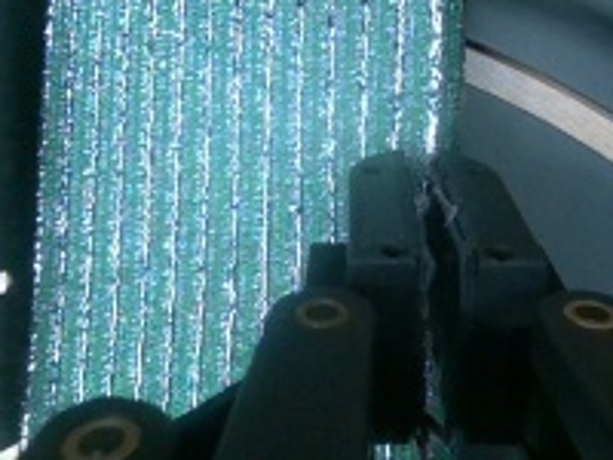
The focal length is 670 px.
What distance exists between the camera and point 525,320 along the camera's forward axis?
7.6 centimetres

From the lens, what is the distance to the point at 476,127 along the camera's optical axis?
13.4 centimetres

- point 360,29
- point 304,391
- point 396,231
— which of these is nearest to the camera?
point 304,391

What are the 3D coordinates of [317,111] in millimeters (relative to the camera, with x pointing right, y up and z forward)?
(2, 21, 116)

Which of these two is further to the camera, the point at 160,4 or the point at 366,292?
the point at 160,4

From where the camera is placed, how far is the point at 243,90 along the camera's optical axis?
0.394 ft

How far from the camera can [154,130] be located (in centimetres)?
12.5

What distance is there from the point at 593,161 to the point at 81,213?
10.0cm

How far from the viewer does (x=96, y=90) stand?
0.128 meters

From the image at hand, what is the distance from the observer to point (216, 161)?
0.122 m

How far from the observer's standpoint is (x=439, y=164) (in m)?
0.102

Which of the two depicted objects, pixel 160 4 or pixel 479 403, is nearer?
pixel 479 403

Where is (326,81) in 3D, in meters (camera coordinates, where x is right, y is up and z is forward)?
(0.004, 0.026, 0.115)

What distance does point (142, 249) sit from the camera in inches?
4.96

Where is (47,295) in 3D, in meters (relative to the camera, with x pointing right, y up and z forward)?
(-0.047, -0.012, 0.127)

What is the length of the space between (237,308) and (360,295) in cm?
4.9

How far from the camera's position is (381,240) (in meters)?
0.082

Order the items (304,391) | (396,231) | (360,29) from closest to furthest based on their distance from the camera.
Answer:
1. (304,391)
2. (396,231)
3. (360,29)

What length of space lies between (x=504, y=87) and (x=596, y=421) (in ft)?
0.294

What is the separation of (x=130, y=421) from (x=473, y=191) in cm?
5.3

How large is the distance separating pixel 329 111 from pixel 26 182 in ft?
0.189
